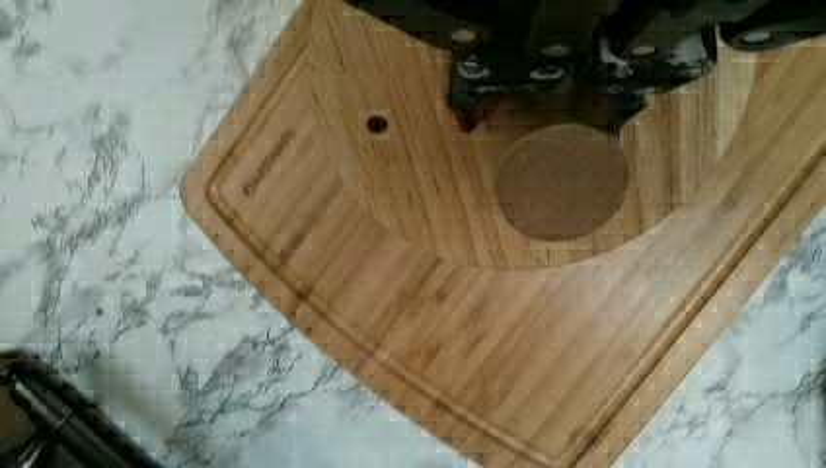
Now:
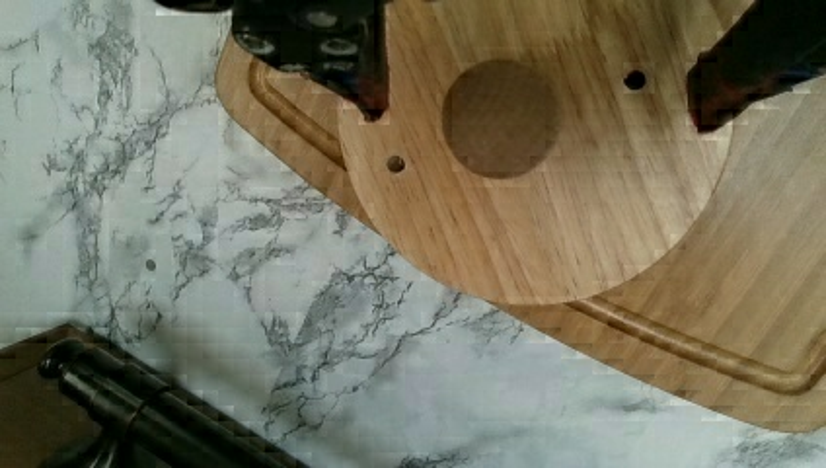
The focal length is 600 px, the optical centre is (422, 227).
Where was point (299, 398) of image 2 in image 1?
[196, 436]
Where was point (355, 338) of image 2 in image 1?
[250, 393]
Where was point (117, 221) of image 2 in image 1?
[81, 273]
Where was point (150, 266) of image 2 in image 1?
[99, 312]
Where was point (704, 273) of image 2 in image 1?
[501, 374]
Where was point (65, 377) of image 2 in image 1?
[16, 386]
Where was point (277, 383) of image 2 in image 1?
[182, 421]
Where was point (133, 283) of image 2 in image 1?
[82, 324]
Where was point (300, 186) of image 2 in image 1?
[229, 268]
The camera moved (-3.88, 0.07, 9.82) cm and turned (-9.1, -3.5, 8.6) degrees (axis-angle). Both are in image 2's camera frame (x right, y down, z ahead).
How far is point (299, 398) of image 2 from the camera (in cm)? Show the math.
In image 1: (196, 436)
Lens distortion: small
With the camera's turn undone = (196, 436) rotated by (9.1, 3.5, -8.6) degrees = (270, 358)
Disparity in y = 358 - 398 = -40 px
Pixels from centre = 358 - 227 = 131 px
Depth = (focal length * move down - pixels from centre * move ahead) / disparity = (600 * 0.07 - 131 * 9.82) / (-40) = (42 - 1286.42) / (-40) = -1244.42 / (-40) = 31.1 cm
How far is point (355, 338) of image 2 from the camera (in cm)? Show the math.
In image 1: (250, 393)
Lens distortion: small
With the camera's turn undone = (250, 393) rotated by (9.1, 3.5, -8.6) degrees = (312, 312)
Disparity in x = 312 - 355 = -43 px
Pixels from centre = 312 - 422 = -110 px
Depth = (focal length * move right - pixels from centre * move ahead) / disparity = (600 * (-3.88) - (-110) * 9.82) / (-43) = (-2328 - (-1080.2)) / (-43) = -1247.8 / (-43) = 29.0 cm
